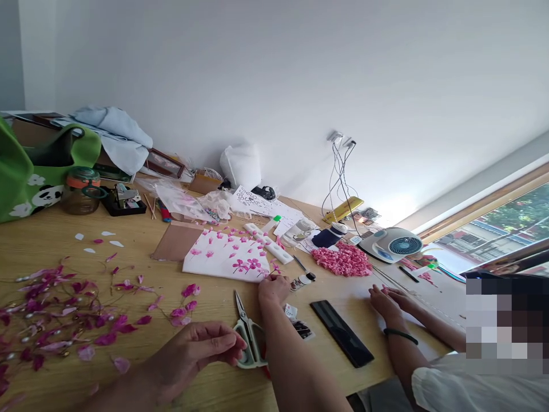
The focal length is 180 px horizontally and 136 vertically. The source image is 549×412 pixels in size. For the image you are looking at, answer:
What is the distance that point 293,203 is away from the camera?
1.67m

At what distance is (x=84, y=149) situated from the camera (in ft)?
1.08

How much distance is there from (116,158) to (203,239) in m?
0.44

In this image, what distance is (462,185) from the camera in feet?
10.17

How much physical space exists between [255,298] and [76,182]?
56.9 centimetres

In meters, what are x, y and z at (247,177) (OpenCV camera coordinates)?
(-0.181, -0.246, 1.151)

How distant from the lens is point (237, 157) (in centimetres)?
109.8

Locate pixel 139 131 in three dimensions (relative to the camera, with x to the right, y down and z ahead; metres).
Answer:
(-0.494, -0.367, 0.561)

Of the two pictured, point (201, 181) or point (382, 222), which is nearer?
point (201, 181)

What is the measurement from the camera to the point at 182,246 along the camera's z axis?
0.40m

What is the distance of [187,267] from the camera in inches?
16.21

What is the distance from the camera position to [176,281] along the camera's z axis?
1.232 ft

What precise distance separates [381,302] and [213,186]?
87.3 cm

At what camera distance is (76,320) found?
0.703ft

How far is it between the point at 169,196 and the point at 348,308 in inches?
30.01

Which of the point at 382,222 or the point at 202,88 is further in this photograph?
the point at 382,222

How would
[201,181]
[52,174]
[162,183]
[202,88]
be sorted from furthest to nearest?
[202,88], [201,181], [162,183], [52,174]

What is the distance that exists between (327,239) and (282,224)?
0.784 ft

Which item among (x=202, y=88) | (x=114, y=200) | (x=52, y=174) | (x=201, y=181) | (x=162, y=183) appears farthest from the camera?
(x=202, y=88)

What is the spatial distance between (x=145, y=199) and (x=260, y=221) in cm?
54.0

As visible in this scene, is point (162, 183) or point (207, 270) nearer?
point (207, 270)

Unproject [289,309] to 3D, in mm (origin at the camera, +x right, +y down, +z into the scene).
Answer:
(34, 341, 467)

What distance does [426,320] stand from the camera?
78.5 cm
